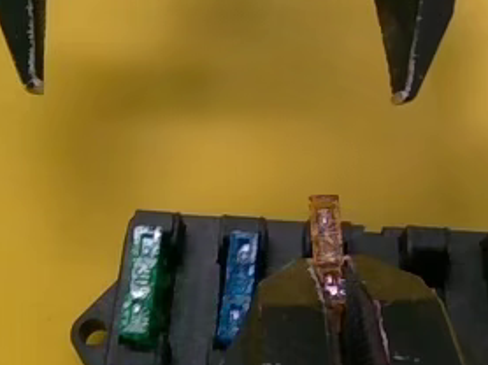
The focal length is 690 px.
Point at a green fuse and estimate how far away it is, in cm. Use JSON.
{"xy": [141, 318], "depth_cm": 11.4}
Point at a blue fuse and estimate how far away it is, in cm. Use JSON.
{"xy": [239, 285], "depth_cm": 12.1}
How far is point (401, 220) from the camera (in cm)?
16.1
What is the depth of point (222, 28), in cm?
18.6
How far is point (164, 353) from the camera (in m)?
0.115
